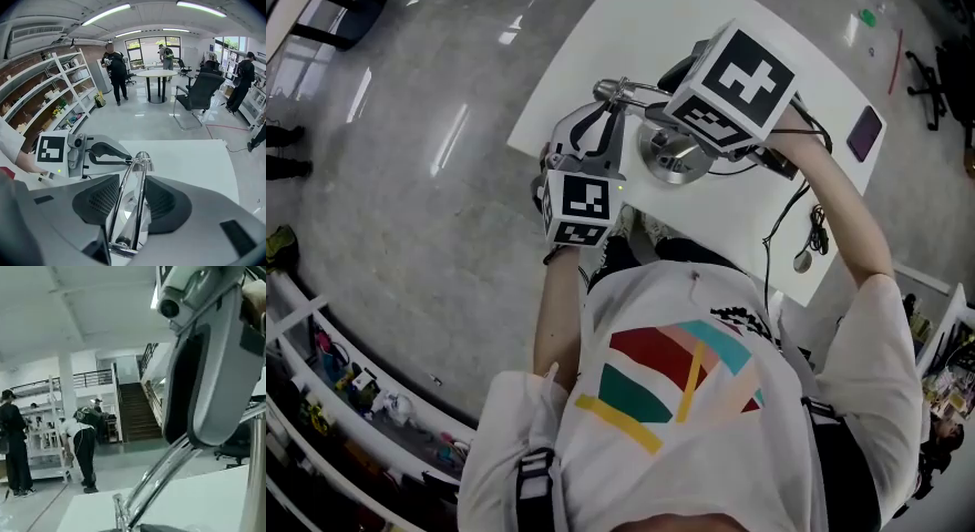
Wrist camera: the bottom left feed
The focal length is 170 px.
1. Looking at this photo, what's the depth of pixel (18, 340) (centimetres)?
approximately 324.3 centimetres
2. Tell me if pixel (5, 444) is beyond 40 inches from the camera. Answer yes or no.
yes
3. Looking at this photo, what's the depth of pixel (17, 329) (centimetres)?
approximately 290.3 centimetres
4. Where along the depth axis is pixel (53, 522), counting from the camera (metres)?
approximately 1.505 metres
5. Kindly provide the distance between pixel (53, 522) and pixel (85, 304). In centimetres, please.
approximately 322.7 centimetres
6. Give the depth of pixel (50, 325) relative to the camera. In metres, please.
approximately 3.106 metres
